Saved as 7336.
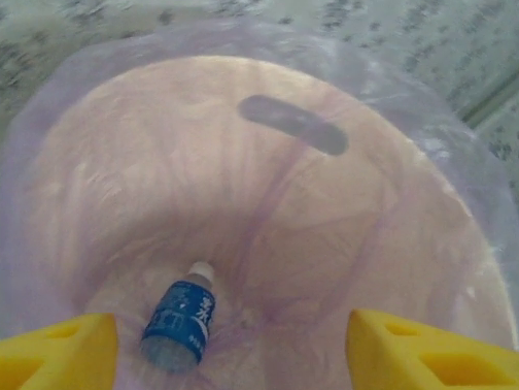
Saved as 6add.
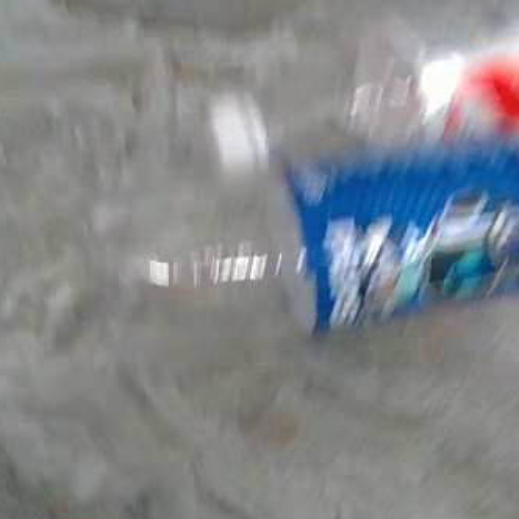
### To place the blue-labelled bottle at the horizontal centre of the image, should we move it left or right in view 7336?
right

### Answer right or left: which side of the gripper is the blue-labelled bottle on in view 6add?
right

